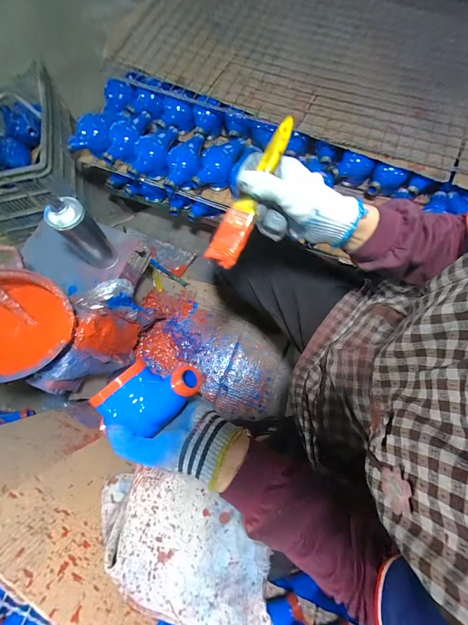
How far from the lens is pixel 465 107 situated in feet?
2.29

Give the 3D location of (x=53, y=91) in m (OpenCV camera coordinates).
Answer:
(-0.580, -0.708, 0.822)

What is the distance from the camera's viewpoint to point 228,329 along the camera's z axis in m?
0.80

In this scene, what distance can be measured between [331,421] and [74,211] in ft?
1.78

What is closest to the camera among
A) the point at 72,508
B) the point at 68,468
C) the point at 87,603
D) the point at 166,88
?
the point at 87,603

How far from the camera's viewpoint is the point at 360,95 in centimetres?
71.0

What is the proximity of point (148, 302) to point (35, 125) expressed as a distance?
0.64 meters

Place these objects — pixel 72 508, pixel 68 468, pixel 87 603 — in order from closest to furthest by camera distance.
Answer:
pixel 87 603, pixel 72 508, pixel 68 468

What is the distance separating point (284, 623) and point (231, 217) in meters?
0.62

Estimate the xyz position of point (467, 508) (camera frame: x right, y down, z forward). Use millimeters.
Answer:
(155, 130, 170)

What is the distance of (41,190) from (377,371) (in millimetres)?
954

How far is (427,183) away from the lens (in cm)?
66.0

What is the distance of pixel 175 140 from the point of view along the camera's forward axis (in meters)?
0.75

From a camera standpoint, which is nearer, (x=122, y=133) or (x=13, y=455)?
(x=13, y=455)

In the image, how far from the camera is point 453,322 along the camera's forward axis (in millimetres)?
231

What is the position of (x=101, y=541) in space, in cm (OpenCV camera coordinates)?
(-19.2, 33.2, 37.1)

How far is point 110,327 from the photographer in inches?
23.39

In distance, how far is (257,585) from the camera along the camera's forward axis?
1.051 ft

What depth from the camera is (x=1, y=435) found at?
18.23 inches

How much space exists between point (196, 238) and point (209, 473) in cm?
79.4

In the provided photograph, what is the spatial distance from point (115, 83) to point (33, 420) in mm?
880

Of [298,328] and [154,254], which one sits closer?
[298,328]

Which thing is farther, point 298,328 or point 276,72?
point 276,72
